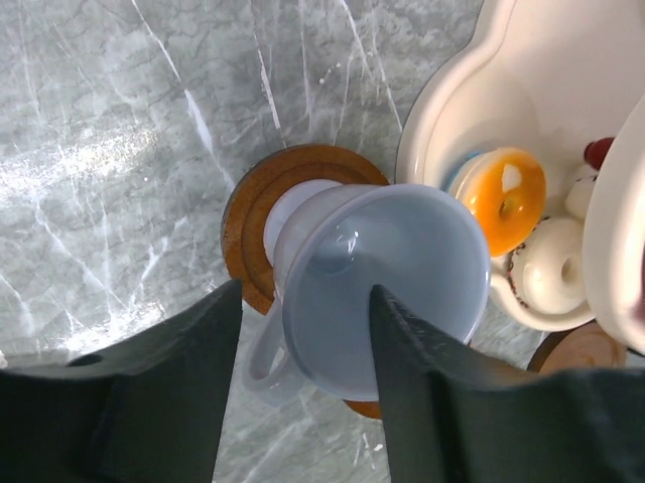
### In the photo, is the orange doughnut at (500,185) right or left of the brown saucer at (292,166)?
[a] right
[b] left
a

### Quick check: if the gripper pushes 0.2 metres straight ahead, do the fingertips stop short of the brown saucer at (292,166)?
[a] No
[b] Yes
a

